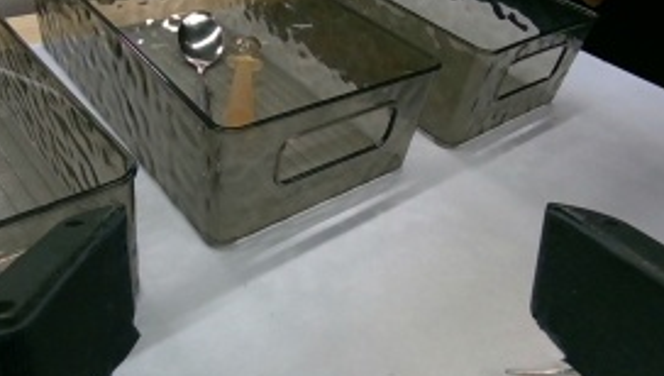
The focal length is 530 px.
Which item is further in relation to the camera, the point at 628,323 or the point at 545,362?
the point at 545,362

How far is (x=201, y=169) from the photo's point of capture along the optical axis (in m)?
0.248

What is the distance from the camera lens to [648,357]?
0.244 ft

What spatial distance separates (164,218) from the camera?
282mm

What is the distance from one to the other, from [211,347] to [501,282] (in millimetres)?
160

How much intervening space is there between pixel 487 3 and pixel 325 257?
31.9 cm

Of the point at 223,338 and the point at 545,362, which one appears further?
the point at 545,362

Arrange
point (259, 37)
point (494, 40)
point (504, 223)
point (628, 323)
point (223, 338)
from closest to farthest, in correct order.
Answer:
point (628, 323) → point (223, 338) → point (504, 223) → point (259, 37) → point (494, 40)

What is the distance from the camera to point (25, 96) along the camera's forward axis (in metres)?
0.277

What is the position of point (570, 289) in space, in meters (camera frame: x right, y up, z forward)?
(0.038, -0.017, 0.089)

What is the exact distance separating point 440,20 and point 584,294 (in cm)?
48.2

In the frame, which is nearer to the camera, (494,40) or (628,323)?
(628,323)

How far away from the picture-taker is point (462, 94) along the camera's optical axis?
36.0cm

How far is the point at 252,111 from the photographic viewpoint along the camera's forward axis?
1.153 ft

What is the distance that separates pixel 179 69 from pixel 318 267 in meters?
0.209

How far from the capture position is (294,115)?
0.802 ft

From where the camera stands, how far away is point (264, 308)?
25.1cm

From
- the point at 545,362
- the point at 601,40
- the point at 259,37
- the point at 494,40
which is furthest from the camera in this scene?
the point at 601,40

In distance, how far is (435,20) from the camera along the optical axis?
531mm

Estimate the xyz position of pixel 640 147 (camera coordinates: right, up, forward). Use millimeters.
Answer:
(245, 32, 440)

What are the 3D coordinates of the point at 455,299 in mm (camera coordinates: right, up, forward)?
(63, -58, 279)

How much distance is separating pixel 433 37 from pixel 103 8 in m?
0.263

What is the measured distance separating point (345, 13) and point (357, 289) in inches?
7.33
